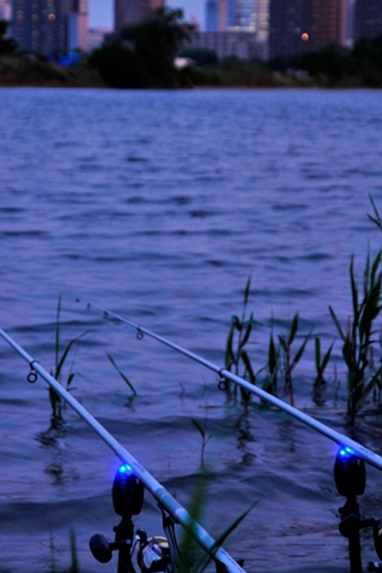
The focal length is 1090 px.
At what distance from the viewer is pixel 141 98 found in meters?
74.2

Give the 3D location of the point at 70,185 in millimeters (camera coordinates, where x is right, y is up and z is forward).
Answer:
(-1972, 1660, 17814)

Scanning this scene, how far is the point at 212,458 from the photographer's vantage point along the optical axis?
4.82 m

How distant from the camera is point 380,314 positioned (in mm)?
7921

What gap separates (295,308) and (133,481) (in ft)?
20.3

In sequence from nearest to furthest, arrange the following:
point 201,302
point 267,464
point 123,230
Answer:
point 267,464 → point 201,302 → point 123,230

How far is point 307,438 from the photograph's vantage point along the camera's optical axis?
5.12 m

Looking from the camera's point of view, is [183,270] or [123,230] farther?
[123,230]

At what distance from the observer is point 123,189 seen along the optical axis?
17390mm

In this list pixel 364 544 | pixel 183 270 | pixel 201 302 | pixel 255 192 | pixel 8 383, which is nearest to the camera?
pixel 364 544

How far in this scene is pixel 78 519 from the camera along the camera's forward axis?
4007 mm

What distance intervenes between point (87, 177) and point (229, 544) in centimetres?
1584

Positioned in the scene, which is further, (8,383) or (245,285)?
(245,285)

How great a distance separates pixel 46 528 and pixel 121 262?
668cm

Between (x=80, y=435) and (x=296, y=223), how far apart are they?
9.13 meters

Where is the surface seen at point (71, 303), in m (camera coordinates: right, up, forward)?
(-0.91, -0.13, 8.35)

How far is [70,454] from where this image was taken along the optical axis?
15.6ft

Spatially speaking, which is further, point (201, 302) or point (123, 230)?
point (123, 230)

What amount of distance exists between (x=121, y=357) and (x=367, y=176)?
47.8 ft

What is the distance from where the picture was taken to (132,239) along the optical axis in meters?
11.9

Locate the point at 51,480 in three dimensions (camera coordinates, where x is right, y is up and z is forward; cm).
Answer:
(-56, -79, 439)

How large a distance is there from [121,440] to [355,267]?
544cm

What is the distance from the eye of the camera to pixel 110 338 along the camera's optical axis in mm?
7118
